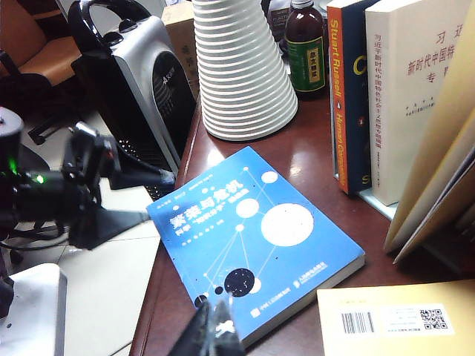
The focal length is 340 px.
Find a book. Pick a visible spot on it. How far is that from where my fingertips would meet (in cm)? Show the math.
Where the fingertips would meet: pixel (210, 308), depth ~ 9.6 cm
Book: pixel (243, 236), depth ~ 39.4 cm
Ahead = object depth - fingertip depth = 39.4 - 9.6 = 29.8 cm
Right of the fingertips ~ 1.0 cm
Down from the fingertips ~ 3.3 cm
Straight-line distance = sqrt(ahead**2 + right**2 + down**2) = sqrt(29.8**2 + 1.0**2 + 3.3**2) = 30.0 cm
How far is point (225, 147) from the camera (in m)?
0.534
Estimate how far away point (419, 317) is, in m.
0.295
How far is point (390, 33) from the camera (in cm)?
25.5
